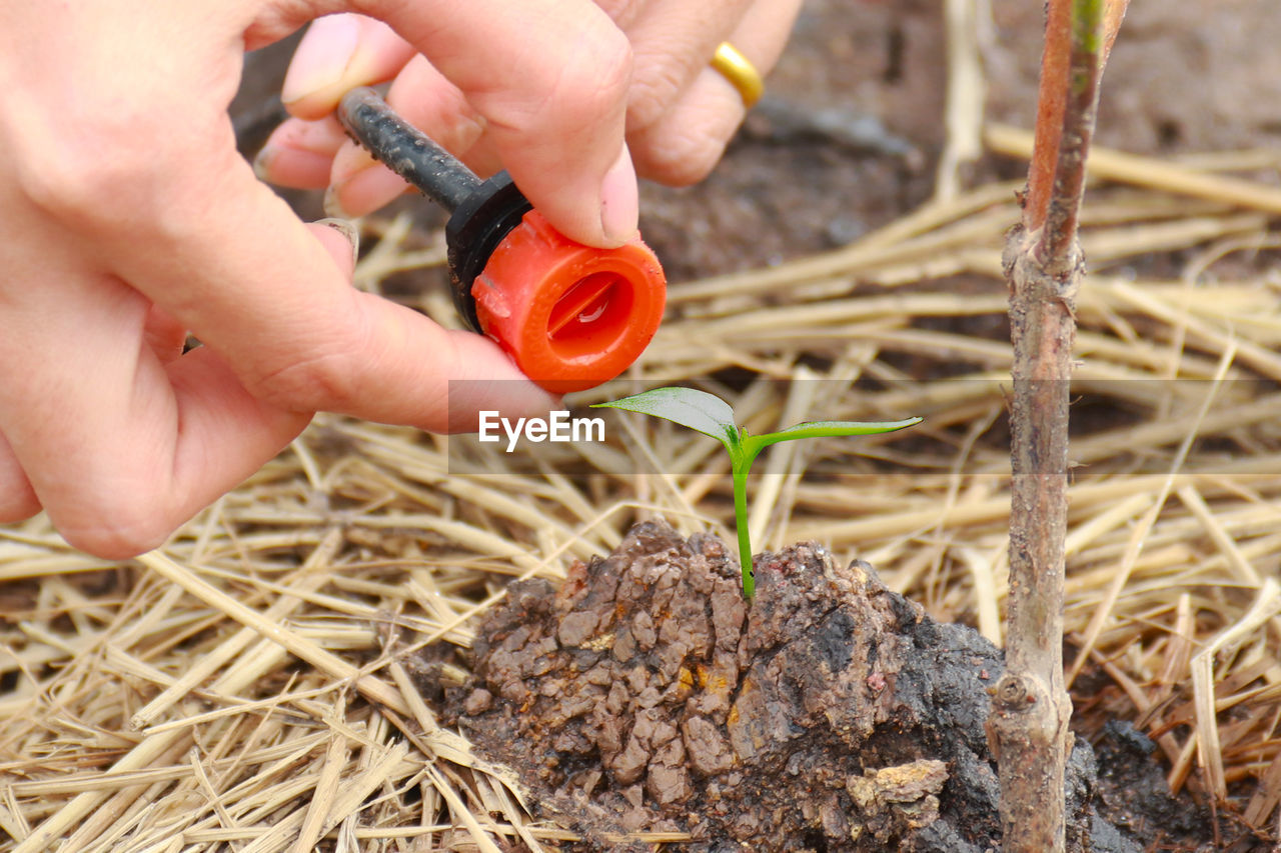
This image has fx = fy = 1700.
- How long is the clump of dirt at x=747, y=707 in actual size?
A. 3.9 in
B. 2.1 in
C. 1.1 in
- A. 3.9 in
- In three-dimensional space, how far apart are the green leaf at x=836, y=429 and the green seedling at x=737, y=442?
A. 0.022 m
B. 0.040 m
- A. 0.022 m
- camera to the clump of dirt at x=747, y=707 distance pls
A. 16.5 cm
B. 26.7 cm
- B. 26.7 cm
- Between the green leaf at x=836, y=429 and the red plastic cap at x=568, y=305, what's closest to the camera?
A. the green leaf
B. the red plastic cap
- A. the green leaf
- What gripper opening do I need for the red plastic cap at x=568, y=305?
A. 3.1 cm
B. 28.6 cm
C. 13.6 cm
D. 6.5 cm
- A. 3.1 cm
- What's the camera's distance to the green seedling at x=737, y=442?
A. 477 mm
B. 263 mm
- B. 263 mm
